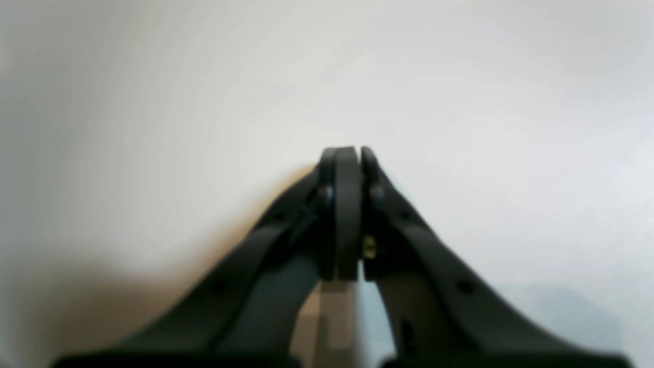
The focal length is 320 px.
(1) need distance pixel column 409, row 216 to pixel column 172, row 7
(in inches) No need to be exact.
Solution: 5 inches.
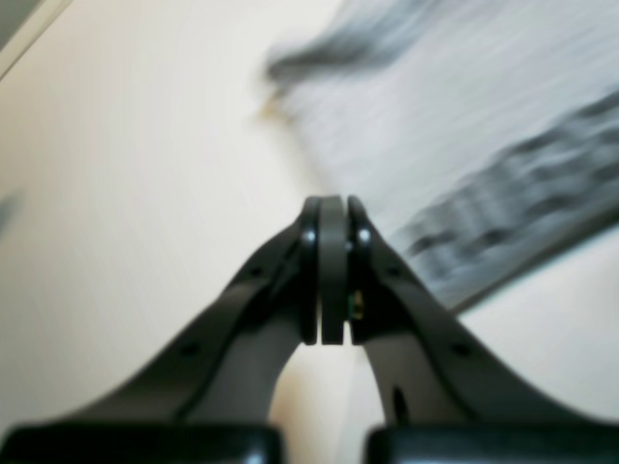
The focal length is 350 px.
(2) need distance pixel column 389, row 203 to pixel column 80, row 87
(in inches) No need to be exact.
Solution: 17 inches.
